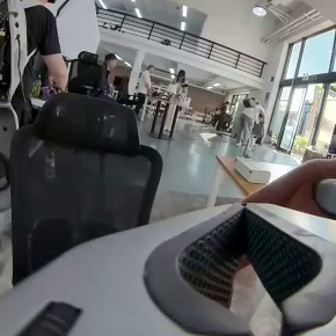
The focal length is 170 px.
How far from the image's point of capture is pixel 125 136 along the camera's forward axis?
0.663m

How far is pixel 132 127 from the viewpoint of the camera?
2.205 ft

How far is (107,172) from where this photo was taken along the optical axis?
2.128 ft

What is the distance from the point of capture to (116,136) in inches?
25.63

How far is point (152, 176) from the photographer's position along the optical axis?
2.363ft

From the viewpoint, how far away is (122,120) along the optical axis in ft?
2.134
